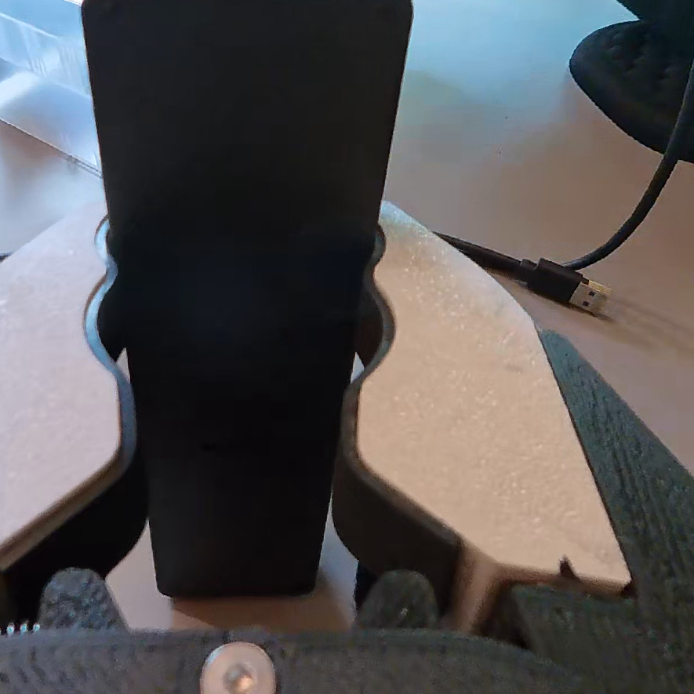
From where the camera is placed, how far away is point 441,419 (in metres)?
0.08

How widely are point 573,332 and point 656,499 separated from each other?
209mm

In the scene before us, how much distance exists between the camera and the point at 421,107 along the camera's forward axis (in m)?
0.36

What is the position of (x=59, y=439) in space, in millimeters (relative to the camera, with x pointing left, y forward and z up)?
(34, 73, -11)

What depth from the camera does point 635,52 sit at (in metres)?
0.39

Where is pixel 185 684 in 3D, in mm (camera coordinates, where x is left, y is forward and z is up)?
(13, 53, -26)

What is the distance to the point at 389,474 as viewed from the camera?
0.08 m

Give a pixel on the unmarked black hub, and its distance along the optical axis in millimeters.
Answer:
(244, 191), 98 millimeters

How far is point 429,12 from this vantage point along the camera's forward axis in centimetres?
42.7

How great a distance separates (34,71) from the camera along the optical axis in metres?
0.25

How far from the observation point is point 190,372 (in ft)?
0.41

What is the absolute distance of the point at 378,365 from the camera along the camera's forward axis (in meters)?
0.09
